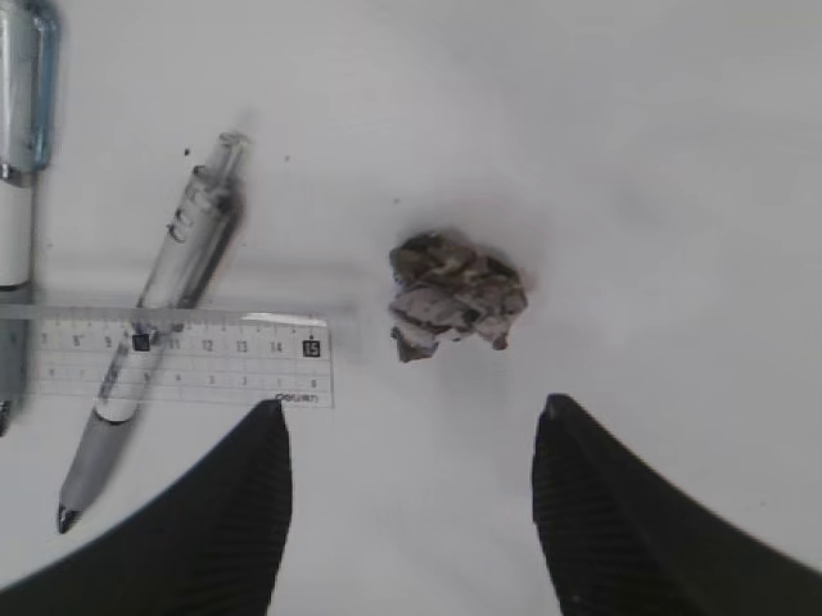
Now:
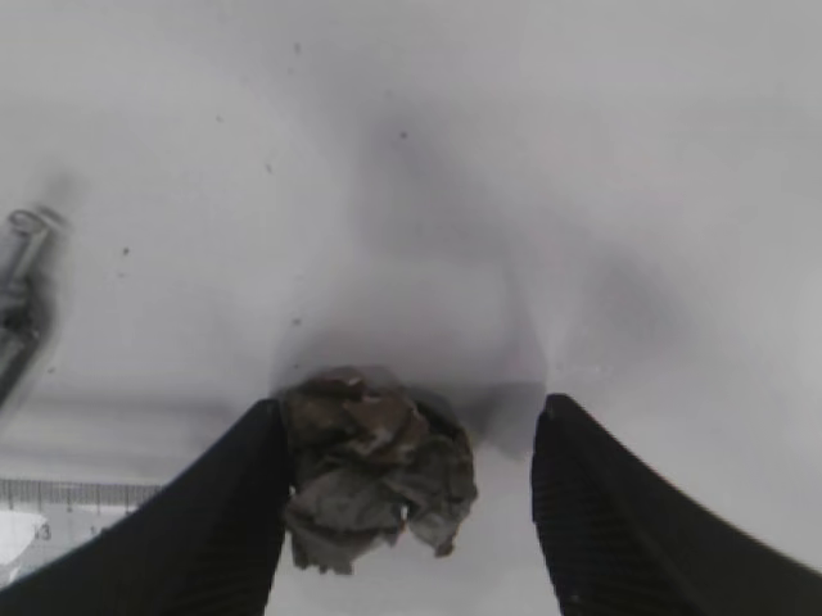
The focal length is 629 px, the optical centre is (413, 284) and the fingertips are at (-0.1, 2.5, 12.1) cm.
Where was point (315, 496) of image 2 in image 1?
[407, 300]
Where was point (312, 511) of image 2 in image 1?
[405, 308]
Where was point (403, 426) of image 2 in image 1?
[469, 261]
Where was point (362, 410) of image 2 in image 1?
[440, 252]
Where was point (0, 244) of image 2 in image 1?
[216, 154]
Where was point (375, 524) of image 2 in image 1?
[449, 322]
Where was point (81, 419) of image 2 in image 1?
[263, 277]
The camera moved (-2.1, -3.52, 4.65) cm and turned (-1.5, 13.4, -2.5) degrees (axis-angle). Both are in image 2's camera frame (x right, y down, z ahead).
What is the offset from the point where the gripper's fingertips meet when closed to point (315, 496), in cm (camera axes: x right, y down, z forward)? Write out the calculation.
Same point in image 1: (407, 300)
Lens distortion: small
Without the rotation = (407, 300) rotated by (1.5, -13.4, 2.5) degrees = (257, 280)
Parallax in y = 280 - 496 = -216 px
Pixels from centre = 280 - 284 = -4 px
Depth = (focal length × move down - pixels from centre × move ahead) / parallax = (629 × (-3.52) - (-4) × 4.65) / (-216) = (-2214.08 - (-18.6)) / (-216) = -2195.48 / (-216) = 10.2 cm
Right of the camera = (x - centre x) × depth / focal length = (315 - 413) × 10.2 / 629 = -1.6 cm
Down from the camera = (y - centre y) × depth / focal length = (496 - 284) × 10.2 / 629 = 3.4 cm
Offset = (right, down, depth) - fingertips = (-1.6, 3.4, 10.2) - (-0.1, 2.5, 12.1) = (-1.5, 0.9, -1.9) cm
Is that point where the fingertips would close? yes
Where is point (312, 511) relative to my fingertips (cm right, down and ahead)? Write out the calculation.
Same point in image 1: (405, 308)
Lens distortion: small
Without the rotation = (405, 308) rotated by (1.5, -13.4, 2.5) degrees = (254, 288)
Parallax in y = 288 - 511 = -223 px
Pixels from centre = 288 - 284 = 4 px
Depth = (focal length × move down - pixels from centre × move ahead) / parallax = (629 × (-3.52) - 4 × 4.65) / (-223) = (-2214.08 - 18.6) / (-223) = -2232.68 / (-223) = 10.0 cm
Right of the camera = (x - centre x) × depth / focal length = (312 - 413) × 10.0 / 629 = -1.6 cm
Down from the camera = (y - centre y) × depth / focal length = (511 - 284) × 10.0 / 629 = 3.6 cm
Offset = (right, down, depth) - fingertips = (-1.6, 3.6, 10.0) - (-0.1, 2.5, 12.1) = (-1.5, 1.1, -2.1) cm
Is that point where the fingertips would close? yes
